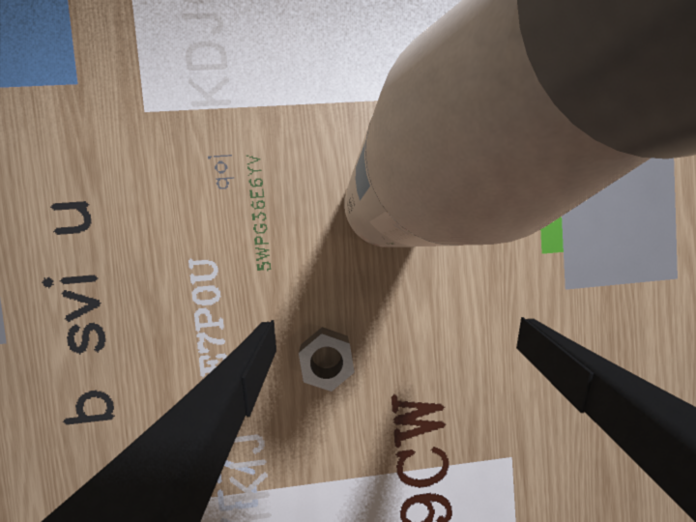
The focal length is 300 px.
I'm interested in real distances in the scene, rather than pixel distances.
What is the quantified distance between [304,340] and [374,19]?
17.3cm

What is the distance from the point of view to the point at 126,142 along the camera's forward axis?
0.498 ft

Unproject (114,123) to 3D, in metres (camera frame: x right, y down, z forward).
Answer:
(-0.117, -0.069, 0.151)

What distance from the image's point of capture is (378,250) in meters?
0.163

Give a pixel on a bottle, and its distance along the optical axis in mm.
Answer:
[501, 129], 37 mm

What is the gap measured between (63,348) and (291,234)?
0.424ft

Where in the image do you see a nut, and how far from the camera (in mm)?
(321, 373), 156 mm

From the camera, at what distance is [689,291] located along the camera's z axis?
0.582 ft

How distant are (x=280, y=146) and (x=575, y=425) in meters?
0.229

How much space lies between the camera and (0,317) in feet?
0.496

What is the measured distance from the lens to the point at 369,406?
0.167m

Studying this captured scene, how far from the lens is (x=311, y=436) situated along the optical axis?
165 millimetres

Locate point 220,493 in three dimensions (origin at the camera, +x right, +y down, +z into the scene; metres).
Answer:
(-0.068, 0.125, 0.163)

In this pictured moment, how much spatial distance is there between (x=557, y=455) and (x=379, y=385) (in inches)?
4.48

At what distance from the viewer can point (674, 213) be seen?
175mm

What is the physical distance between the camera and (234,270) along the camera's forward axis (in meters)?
0.158

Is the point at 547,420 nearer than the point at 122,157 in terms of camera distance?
No

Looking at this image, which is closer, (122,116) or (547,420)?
(122,116)
